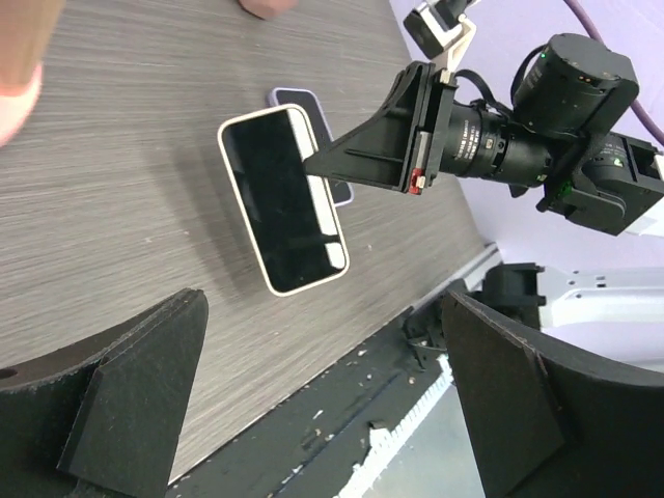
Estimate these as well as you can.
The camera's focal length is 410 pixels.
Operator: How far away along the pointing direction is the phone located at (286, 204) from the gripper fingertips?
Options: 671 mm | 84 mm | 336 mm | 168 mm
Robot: 168 mm
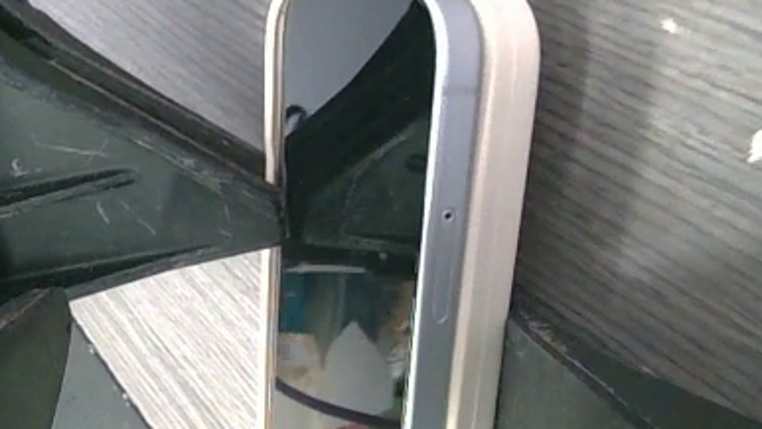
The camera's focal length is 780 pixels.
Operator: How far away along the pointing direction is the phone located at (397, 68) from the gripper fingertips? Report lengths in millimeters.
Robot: 24 mm
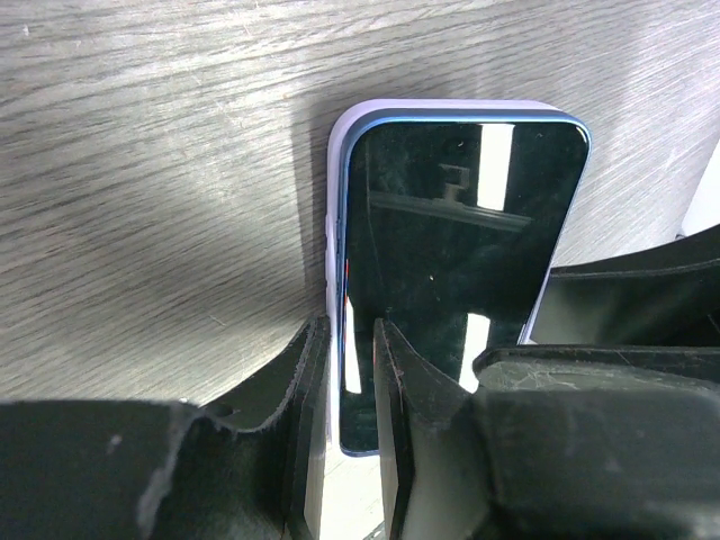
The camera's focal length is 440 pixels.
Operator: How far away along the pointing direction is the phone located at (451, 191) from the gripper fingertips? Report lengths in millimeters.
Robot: 16 mm
